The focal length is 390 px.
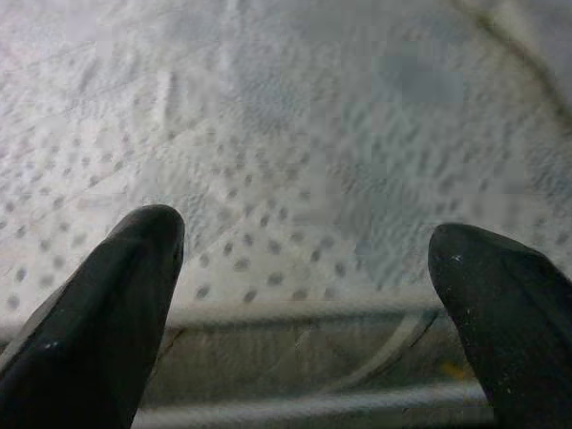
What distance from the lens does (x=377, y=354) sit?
0.221 metres

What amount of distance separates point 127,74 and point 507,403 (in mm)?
393

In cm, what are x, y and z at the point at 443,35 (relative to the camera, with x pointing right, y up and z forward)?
(18.0, 20.4, 43.8)

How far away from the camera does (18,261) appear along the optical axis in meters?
0.231

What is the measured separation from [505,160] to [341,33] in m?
0.235

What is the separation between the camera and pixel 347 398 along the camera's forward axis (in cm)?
24.2

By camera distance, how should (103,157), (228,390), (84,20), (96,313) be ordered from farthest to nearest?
(84,20) > (103,157) > (228,390) > (96,313)

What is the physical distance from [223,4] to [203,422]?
0.460 meters

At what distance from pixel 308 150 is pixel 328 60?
5.65 inches

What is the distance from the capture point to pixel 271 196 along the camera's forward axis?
26.5 cm

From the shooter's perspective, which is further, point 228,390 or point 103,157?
point 103,157

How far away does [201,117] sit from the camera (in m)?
0.323

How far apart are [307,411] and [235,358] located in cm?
7.0

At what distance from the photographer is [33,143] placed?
30.2cm

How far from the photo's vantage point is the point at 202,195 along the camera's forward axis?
265mm

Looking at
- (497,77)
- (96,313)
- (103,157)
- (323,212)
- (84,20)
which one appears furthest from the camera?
(84,20)

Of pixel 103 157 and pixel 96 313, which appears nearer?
pixel 96 313

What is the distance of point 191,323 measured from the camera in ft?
0.684

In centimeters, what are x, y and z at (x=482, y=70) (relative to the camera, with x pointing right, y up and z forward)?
(20.0, 14.7, 39.1)

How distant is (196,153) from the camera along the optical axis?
0.294 m

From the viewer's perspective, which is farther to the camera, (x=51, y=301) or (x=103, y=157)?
(x=103, y=157)

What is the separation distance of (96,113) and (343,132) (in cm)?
21.0

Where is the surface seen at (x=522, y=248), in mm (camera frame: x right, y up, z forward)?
(48, -7, 79)
